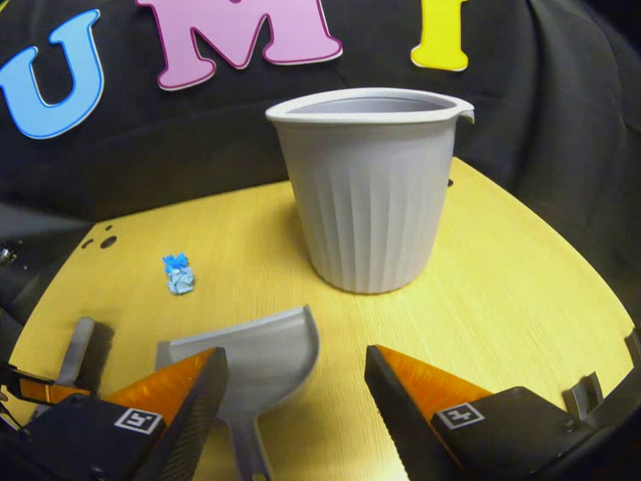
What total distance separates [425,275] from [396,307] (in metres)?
0.07

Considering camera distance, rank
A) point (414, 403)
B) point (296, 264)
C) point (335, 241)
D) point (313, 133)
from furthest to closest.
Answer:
point (296, 264), point (335, 241), point (313, 133), point (414, 403)

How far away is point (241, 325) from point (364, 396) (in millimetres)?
179

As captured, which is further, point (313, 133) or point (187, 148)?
point (187, 148)

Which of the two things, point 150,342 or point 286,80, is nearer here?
point 150,342

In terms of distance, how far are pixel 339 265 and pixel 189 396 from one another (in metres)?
0.26

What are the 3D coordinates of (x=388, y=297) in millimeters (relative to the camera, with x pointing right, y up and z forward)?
(89, -84, 345)

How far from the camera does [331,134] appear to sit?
209 millimetres

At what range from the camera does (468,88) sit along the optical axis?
1.677 ft

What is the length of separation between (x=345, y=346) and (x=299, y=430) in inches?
4.79

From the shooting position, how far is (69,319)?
1.043ft

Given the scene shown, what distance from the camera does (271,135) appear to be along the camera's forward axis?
0.55 meters

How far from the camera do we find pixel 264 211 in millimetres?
558

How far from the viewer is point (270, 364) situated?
27.9cm

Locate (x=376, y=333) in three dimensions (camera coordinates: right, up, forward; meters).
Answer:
(0.068, -0.123, 0.304)

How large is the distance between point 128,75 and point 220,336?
575 millimetres

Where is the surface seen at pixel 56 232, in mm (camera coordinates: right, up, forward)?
(-759, 19, 523)

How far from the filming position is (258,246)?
18.41 inches

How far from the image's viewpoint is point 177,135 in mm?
492

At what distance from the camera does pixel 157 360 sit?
265mm

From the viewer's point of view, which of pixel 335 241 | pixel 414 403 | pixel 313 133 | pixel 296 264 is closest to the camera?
pixel 414 403

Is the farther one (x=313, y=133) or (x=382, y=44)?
(x=382, y=44)

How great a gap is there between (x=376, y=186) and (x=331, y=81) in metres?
0.39
